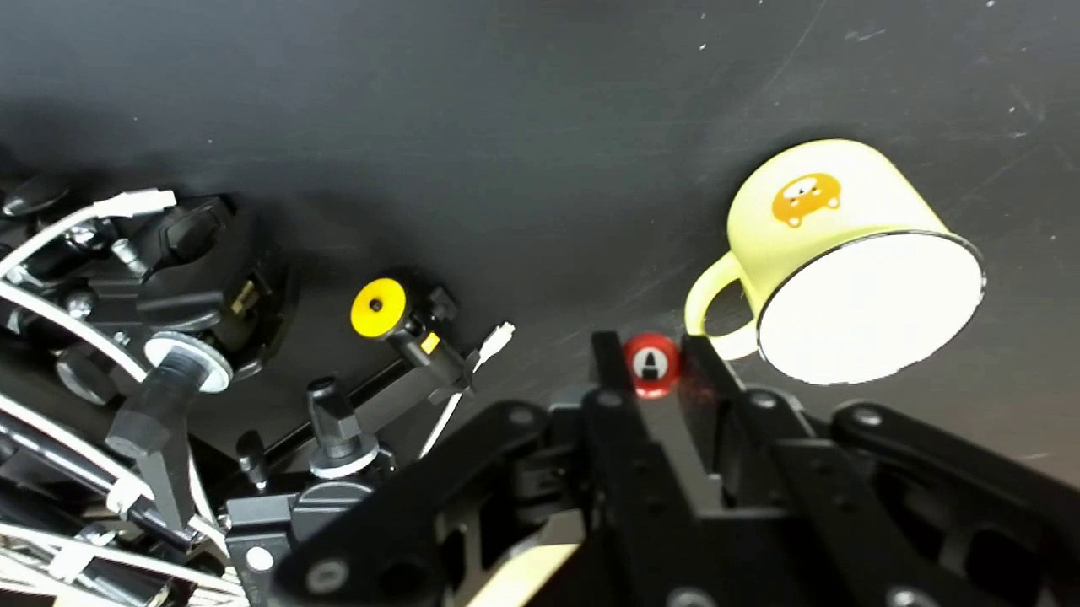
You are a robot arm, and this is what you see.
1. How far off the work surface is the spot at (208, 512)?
Measured up from the work surface, the spot at (208, 512) is at 4.6 inches.
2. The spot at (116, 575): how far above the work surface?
Relative to the work surface, the height of the spot at (116, 575) is 5.6 inches.
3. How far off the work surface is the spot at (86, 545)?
The spot at (86, 545) is 5.3 inches above the work surface.
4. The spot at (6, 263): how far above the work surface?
The spot at (6, 263) is 2.8 inches above the work surface.
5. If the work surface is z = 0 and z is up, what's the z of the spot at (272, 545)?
Measured up from the work surface, the spot at (272, 545) is at 5.2 inches.
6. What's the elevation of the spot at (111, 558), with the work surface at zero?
Relative to the work surface, the height of the spot at (111, 558) is 5.4 inches.
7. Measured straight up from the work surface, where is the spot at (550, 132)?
The spot at (550, 132) is 0.0 inches above the work surface.
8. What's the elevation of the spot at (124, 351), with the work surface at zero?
Relative to the work surface, the height of the spot at (124, 351) is 3.9 inches.
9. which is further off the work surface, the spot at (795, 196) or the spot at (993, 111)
Of the spot at (795, 196) and the spot at (993, 111), the spot at (795, 196) is higher.
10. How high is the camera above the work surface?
The camera is 10.9 inches above the work surface.
